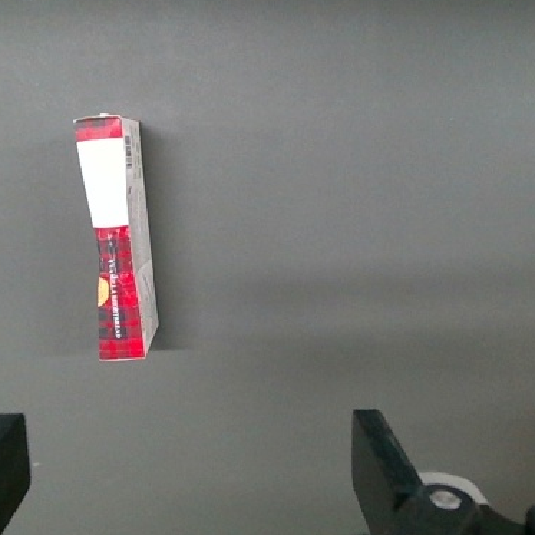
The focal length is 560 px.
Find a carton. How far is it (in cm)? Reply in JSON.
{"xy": [116, 238], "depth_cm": 46.9}
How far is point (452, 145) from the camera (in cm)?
52.1
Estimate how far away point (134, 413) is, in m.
0.57
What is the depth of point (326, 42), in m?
0.51
